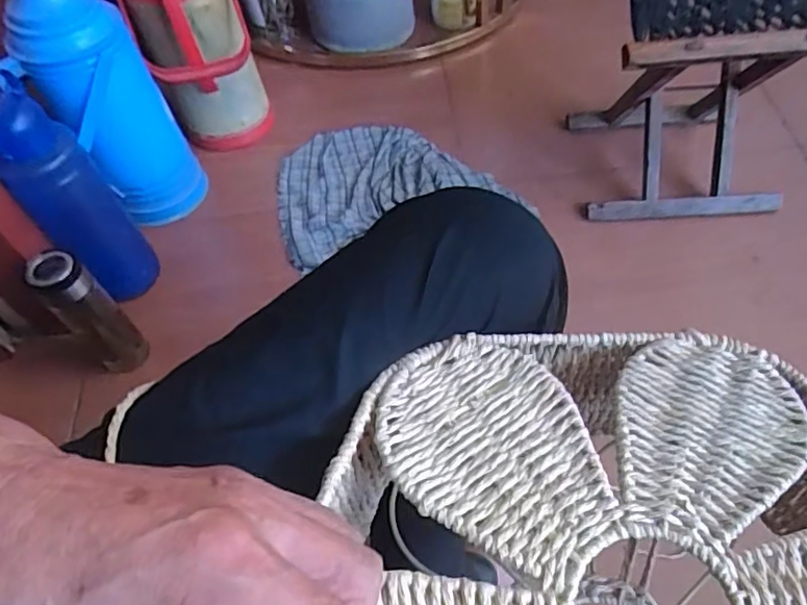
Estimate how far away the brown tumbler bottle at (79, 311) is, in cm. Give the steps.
Opposite edges: (36, 255), (138, 367)
True size ≈ 20.1 cm
Size in the image = sqrt((138 - 36)^2 + (367 - 255)^2) = 151 px
Focal length ≈ 610 px
Depth = focal length * true size / size in the image = 610 * 20.1 / 151 = 81.2 cm
